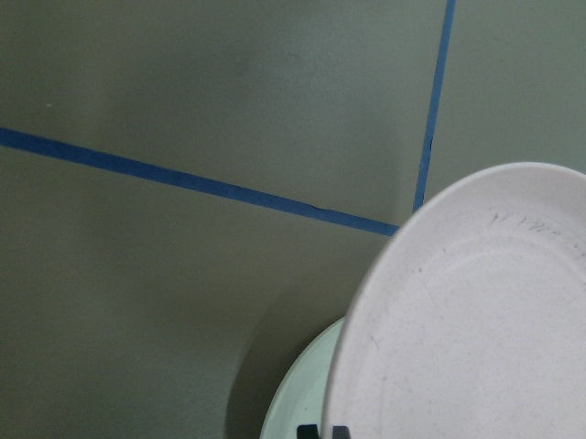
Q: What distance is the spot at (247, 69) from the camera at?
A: approximately 29.5 centimeters
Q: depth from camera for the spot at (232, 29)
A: approximately 28.9 centimeters
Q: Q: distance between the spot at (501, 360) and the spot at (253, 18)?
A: approximately 26.0 centimeters
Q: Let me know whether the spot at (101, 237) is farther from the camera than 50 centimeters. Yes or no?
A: no
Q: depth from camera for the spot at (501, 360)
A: approximately 20.5 centimeters
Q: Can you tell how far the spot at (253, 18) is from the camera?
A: approximately 29.5 centimeters
